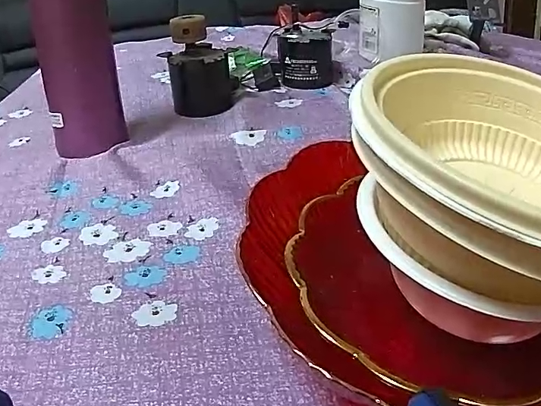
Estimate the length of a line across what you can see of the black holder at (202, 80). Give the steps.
Real span: about 5.7 cm
Edge pixels: (168, 73), (228, 57)
Span in pixels = sqrt((228 - 168)^2 + (73 - 57)^2) = 62 px
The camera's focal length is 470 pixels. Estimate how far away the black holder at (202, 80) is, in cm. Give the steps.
Depth = focal length * real span / span in pixels = 470 * 5.7 / 62 = 43.2 cm
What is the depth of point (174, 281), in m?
0.247
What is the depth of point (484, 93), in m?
0.201
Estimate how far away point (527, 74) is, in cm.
18.9
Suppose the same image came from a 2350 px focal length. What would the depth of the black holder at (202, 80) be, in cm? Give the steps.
Depth = focal length * real span / span in pixels = 2350 * 5.7 / 62 = 216.0 cm
